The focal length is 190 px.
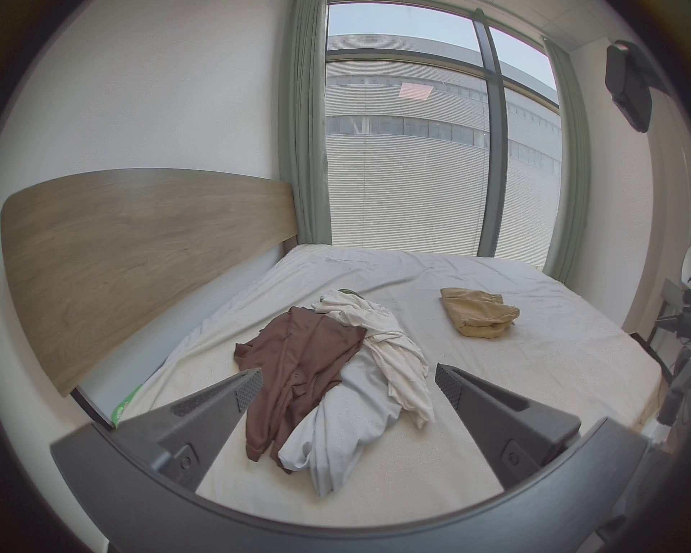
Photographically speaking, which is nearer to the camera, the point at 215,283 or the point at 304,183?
the point at 215,283

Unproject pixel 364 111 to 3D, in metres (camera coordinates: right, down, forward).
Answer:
(0.152, -1.298, 1.154)

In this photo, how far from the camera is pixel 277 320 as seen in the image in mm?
460

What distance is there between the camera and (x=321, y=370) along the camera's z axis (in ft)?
1.119

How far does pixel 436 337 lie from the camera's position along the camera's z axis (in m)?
0.493

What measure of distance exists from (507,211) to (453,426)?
1.702 meters

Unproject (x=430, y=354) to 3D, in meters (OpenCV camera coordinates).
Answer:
(0.221, 0.199, 0.437)

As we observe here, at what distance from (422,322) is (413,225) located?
1079mm

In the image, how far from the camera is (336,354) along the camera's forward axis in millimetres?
381

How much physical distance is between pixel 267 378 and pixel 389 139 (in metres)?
1.626

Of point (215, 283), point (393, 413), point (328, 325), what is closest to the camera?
point (393, 413)

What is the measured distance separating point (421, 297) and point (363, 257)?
540 millimetres

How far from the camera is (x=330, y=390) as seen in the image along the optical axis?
0.311m

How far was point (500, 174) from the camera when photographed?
1077 mm

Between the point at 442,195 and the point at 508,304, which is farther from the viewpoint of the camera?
the point at 442,195

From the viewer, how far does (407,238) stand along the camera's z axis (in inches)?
58.06

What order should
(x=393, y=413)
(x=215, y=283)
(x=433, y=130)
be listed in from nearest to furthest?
(x=393, y=413) < (x=215, y=283) < (x=433, y=130)

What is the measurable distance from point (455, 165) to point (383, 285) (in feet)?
4.115

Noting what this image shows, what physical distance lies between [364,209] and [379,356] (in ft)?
4.182

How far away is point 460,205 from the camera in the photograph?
4.362 ft

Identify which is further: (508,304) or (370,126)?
(370,126)

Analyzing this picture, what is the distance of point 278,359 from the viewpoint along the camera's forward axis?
351 millimetres

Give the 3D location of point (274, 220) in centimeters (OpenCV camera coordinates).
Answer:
(-42.5, -34.0, 105.3)
